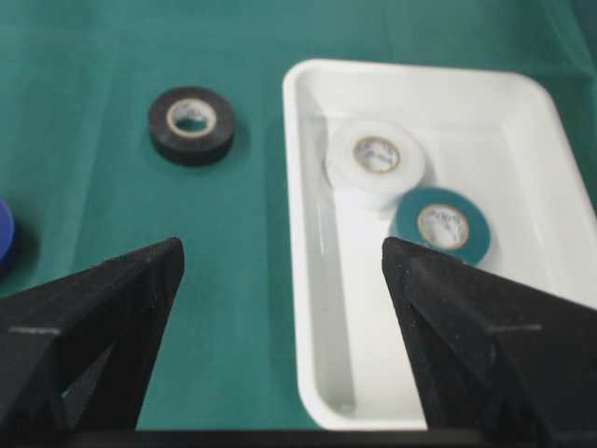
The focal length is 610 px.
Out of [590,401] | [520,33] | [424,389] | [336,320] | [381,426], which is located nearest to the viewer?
[590,401]

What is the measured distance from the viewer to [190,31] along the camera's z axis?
1.732 ft

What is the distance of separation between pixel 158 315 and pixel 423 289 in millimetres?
59

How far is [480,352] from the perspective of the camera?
0.09 metres

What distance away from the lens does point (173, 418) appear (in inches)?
13.96

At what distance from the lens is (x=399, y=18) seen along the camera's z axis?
581 mm

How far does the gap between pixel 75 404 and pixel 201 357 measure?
262 millimetres

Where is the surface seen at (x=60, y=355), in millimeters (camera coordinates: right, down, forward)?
(-34, 18, 89)

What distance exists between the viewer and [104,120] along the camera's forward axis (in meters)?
0.46

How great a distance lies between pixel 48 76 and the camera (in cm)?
47.7

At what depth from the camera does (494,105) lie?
51.0 cm

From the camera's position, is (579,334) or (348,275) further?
(348,275)

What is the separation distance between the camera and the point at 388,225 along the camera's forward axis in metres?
0.45

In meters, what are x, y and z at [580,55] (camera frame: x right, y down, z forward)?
(0.280, -0.175, 0.593)

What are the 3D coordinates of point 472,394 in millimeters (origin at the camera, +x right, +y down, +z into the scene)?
(34, 31, 116)

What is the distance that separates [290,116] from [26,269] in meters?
0.20

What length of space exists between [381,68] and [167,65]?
176mm

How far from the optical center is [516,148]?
506 mm

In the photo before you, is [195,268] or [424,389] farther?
[195,268]

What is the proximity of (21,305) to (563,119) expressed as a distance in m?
0.54

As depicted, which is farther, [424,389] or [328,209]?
[328,209]

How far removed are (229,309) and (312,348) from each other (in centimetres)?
7.3

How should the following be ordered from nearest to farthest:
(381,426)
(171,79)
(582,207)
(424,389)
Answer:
(424,389) < (381,426) < (582,207) < (171,79)
